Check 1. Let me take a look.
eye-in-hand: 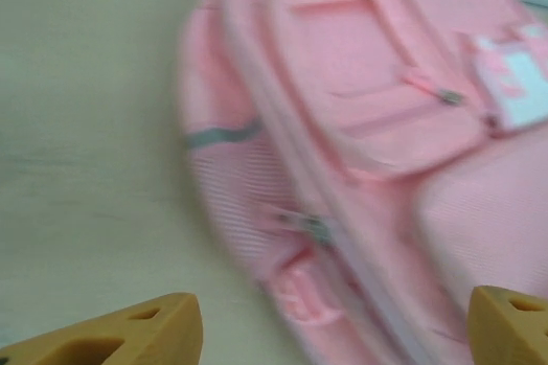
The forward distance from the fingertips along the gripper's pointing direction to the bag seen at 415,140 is 6.2 inches.
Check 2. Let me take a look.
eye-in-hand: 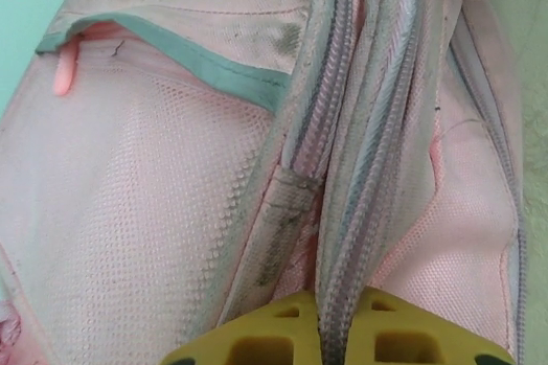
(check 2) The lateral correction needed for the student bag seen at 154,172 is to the left.
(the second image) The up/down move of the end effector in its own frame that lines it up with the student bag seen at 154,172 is 0.5 inches up.
